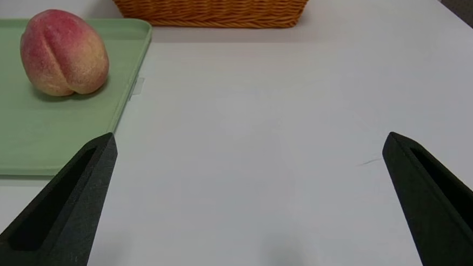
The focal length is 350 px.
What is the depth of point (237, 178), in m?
0.255
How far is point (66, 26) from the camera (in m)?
0.288
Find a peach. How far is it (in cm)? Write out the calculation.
Position in the image: (65, 53)
Endpoints: (60, 10), (68, 95)
Size in pixels = sqrt((68 - 60)^2 + (95 - 10)^2) = 85 px
True size: about 7.2 cm
Depth = focal length * true size / size in pixels = 350 * 7.2 / 85 = 29.6 cm
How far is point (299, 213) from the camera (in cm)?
23.2
